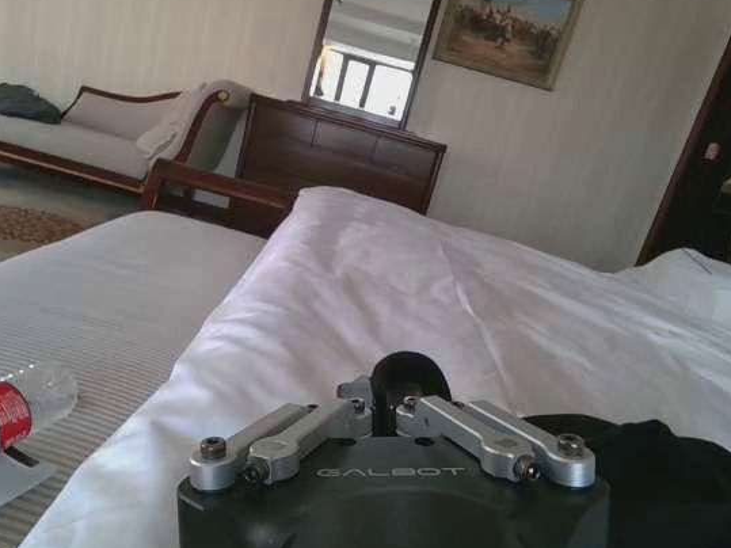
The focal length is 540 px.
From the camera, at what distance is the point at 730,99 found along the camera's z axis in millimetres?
3295

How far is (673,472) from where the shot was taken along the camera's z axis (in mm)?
394

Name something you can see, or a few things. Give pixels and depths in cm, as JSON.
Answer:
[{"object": "fabric", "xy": [669, 479], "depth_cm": 39.1}]

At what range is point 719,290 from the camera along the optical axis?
4.468ft

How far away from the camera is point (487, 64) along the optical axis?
3398 mm

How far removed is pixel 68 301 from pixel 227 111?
93.21 inches

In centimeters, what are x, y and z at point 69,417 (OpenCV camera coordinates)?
(-32.4, 15.7, 57.2)

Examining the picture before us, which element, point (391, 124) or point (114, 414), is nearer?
point (114, 414)

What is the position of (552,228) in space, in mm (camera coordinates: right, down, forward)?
(1271, -309, 3677)

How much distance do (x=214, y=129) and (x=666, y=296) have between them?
7.884 feet

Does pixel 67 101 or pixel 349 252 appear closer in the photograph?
pixel 349 252

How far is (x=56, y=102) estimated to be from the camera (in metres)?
3.41

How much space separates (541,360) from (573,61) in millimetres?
3285

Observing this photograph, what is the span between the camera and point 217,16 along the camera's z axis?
3308mm

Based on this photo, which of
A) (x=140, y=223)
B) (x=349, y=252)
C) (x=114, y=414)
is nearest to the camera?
(x=114, y=414)

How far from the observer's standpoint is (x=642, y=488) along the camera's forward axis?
380 mm

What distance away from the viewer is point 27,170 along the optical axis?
11.173 ft

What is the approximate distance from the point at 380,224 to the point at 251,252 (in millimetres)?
367
